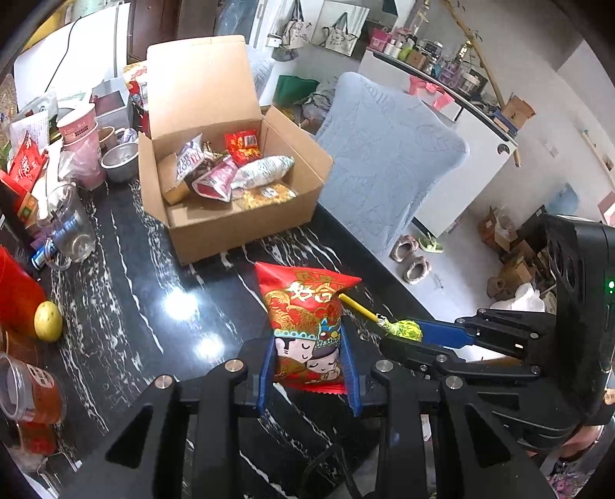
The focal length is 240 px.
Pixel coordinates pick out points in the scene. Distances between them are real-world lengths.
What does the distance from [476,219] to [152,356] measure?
9.317ft

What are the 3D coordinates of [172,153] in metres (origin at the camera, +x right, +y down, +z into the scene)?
(-0.256, -0.203, 0.363)

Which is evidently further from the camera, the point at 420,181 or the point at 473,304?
the point at 473,304

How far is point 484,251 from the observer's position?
1.82 meters

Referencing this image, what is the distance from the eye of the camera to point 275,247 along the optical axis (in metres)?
0.37

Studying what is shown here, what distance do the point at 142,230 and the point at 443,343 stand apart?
1.388ft

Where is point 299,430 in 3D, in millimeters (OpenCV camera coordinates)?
(-9, 206, 232)

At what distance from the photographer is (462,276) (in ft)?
5.00

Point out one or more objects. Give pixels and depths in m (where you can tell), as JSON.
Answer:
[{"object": "metal bowl", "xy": [119, 157], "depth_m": 0.354}, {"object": "black marble table", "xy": [127, 292], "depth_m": 0.262}, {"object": "glass jug", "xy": [67, 227]}, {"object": "lemon", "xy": [48, 315]}, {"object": "open cardboard box", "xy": [246, 215], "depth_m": 0.291}, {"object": "red snack bag", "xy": [306, 319], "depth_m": 0.097}]

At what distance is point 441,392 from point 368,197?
0.66m

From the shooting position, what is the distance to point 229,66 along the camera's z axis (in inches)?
13.86

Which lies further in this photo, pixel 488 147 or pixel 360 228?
pixel 488 147

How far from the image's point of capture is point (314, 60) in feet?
5.32

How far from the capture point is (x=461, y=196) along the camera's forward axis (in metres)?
1.27

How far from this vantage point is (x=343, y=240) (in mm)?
410

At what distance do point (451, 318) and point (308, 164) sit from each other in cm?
140.7

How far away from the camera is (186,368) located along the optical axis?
0.24 metres

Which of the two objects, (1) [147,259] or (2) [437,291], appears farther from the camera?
(2) [437,291]
